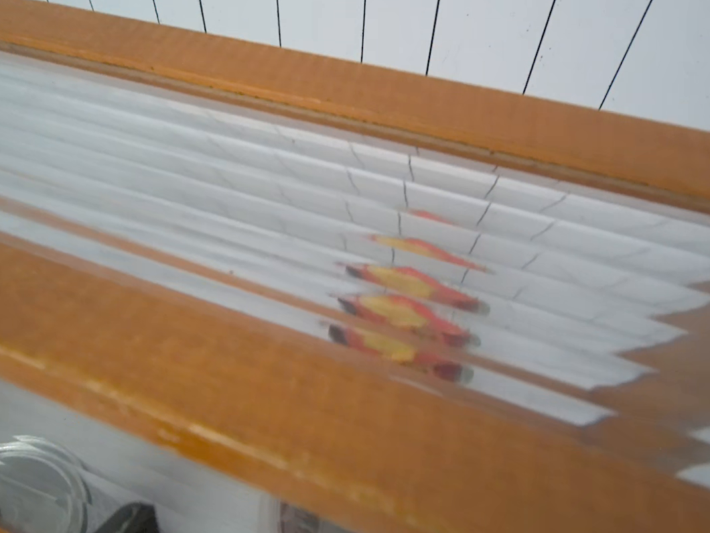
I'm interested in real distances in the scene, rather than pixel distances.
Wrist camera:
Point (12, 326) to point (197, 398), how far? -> ~0.034 meters
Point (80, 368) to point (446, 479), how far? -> ~0.056 meters
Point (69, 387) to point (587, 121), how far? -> ~0.122 meters
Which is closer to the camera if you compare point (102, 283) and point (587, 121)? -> point (102, 283)
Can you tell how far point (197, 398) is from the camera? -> ~0.065 meters
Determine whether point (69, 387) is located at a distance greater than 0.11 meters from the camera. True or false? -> false
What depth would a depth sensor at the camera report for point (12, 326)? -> ~0.071 meters
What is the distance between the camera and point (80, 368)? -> ~0.067 meters
